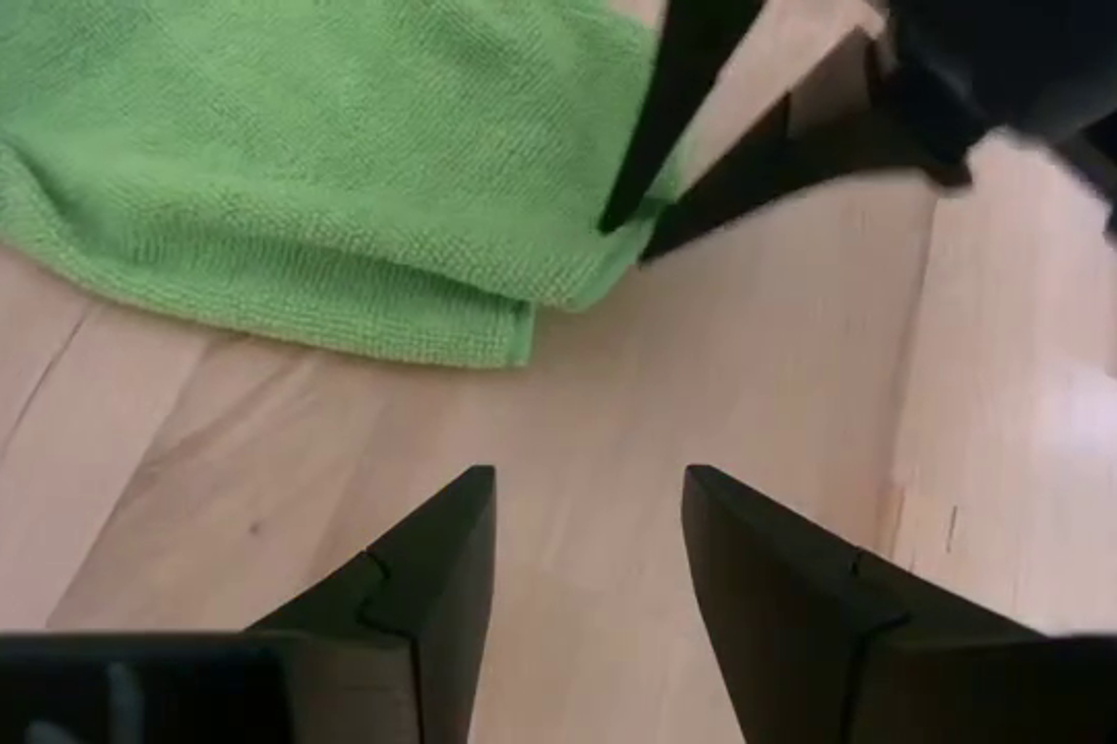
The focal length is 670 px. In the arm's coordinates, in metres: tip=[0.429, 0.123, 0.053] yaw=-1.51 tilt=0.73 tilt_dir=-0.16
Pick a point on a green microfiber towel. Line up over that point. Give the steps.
Green microfiber towel: pixel (309, 172)
Going straight down, the gripper lands at: (531, 538)
Error right in the image ≈ -0.062 m
Error up in the image ≈ 0.091 m
Image right, in the arm's axes = (cos(yaw), sin(yaw)) = (cos(-1.51), sin(-1.51)) = (0.061, -0.998)
Image up, in the arm's axes = (-sin(yaw), cos(yaw)) = (0.998, 0.061)
Move = error right * image right + error up * image up = -0.062 * (0.061, -0.998) + 0.091 * (0.998, 0.061) = (0.087, 0.067) m
New position = tip + move = (0.429, 0.123) + (0.087, 0.067) = (0.516, 0.190) m
Length of the move = sqrt(0.087^2 + 0.067^2) = 0.110 m
Already lined up (within 0.02 m)? 0.110 >= 0.02, so no
